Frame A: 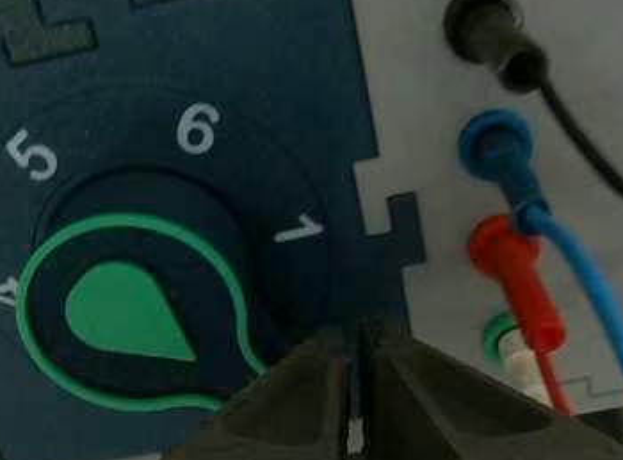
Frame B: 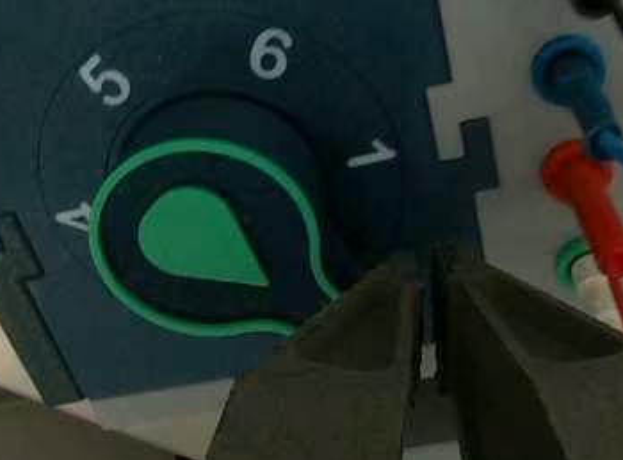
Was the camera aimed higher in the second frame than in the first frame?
no
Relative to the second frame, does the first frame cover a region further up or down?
up
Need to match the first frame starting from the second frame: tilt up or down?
up
